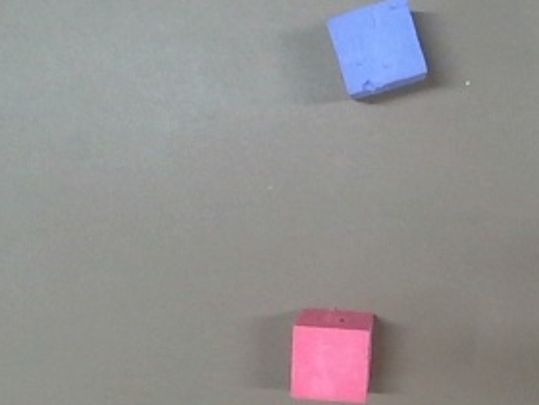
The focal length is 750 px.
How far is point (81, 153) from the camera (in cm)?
62.8
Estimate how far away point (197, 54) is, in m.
0.61
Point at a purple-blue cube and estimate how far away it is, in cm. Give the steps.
Pixel: (376, 43)
Endpoints: (366, 7), (390, 90)
Apparent size = √((390 - 366)² + (90 - 7)²) = 86 px
Actual size ≈ 6.2 cm
Distance = focal length · actual size / apparent size = 750 · 6.2 / 86 = 54.1 cm
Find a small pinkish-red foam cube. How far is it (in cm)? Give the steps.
Pixel: (330, 336)
Endpoints: (327, 399), (335, 310)
Apparent size = √((335 - 327)² + (399 - 310)²) = 89 px
Actual size ≈ 7.1 cm
Distance = focal length · actual size / apparent size = 750 · 7.1 / 89 = 59.8 cm
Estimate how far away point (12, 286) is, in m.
0.65
